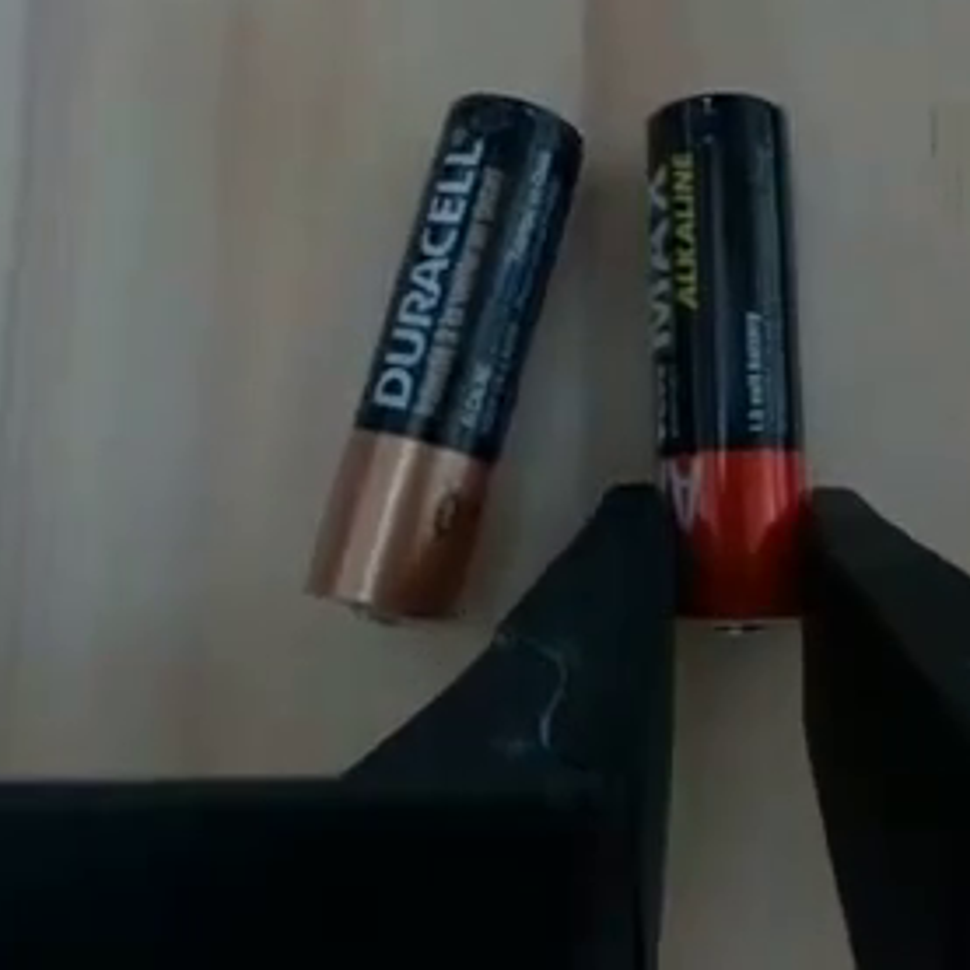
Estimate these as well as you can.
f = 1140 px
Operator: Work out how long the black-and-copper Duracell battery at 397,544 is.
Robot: 4.8 centimeters
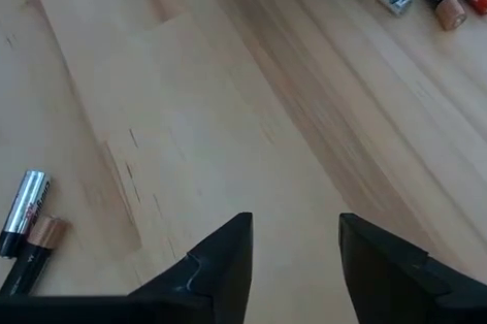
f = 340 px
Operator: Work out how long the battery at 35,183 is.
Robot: 4.9 centimeters
